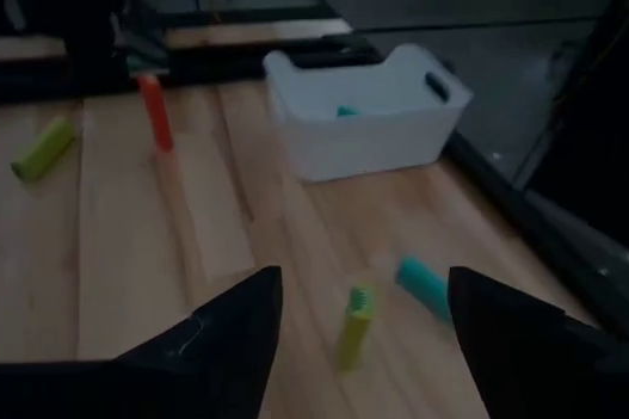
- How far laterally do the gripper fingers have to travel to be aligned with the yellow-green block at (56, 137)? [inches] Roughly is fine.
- left 11 in
